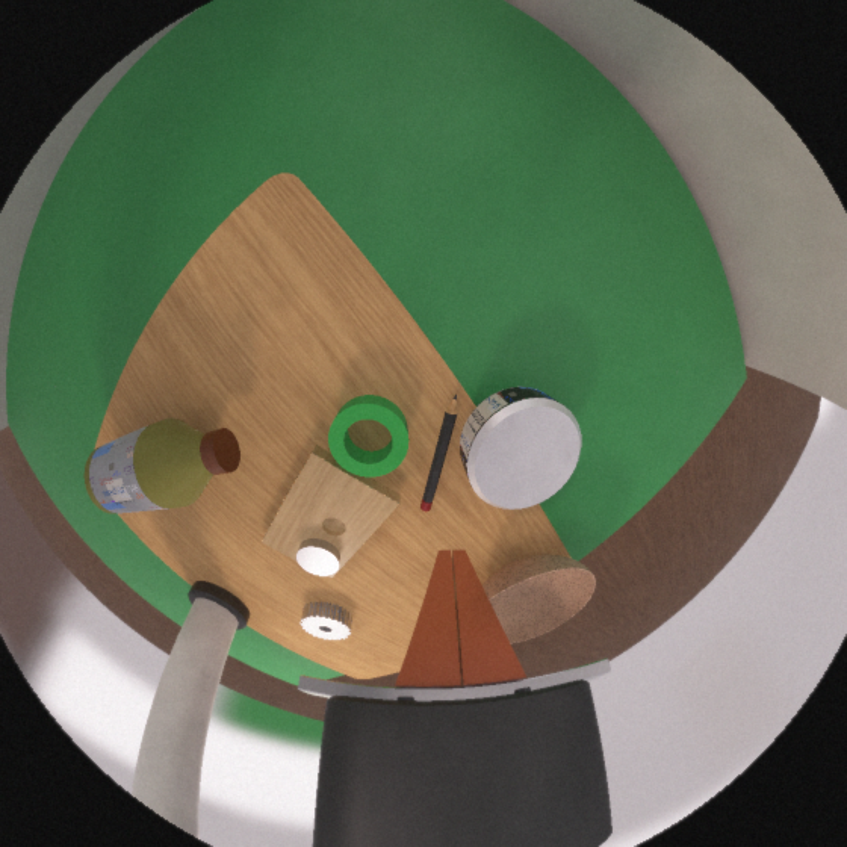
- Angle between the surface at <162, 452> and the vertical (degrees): 43
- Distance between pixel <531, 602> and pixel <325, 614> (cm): 24
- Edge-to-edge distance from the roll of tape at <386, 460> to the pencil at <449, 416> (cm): 2
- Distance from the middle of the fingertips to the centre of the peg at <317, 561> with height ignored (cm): 13
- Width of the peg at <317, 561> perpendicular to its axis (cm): 4
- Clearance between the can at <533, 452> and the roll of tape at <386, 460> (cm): 4
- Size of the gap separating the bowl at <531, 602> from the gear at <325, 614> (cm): 13
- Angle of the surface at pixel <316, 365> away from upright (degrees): 90
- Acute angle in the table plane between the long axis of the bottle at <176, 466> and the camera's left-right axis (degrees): 11
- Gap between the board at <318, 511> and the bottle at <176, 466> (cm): 4
